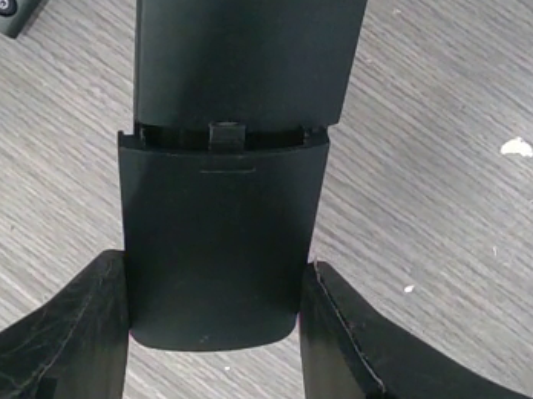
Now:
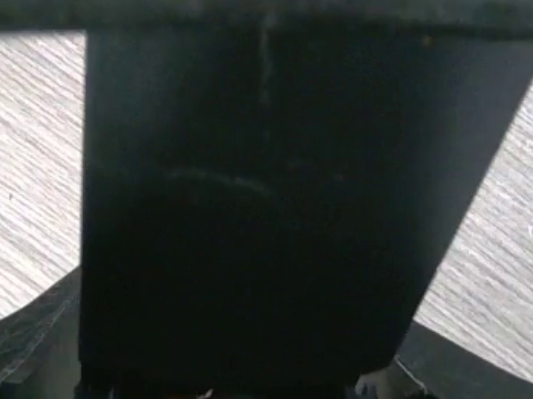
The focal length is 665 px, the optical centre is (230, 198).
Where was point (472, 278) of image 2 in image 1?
[444, 299]
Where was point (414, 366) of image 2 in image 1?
on the gripper
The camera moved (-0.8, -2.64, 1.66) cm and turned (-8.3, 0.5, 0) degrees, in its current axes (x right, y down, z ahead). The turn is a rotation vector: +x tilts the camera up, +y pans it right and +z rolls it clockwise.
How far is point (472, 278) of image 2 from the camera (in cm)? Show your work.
Match in image 1: (444, 299)
Lens distortion: small
Corrected for the turn = (444, 299) rotated by (8.3, -0.5, 0) degrees = (435, 202)
Shift in y = 202 − 278 = -76 px
Pixels from centre = 202 − 198 = 4 px
Depth = (focal length × move down − pixels from centre × move ahead) ÷ shift = (665 × (-2.64) − 4 × 1.66) ÷ (-76) = (-1755.6 − 6.64) ÷ (-76) = -1762.24 ÷ (-76) = 23.2 cm
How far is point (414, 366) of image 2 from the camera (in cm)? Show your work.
Match in image 1: it moves with the camera, so can't triangulate
Estimated depth ≈ 8.4 cm
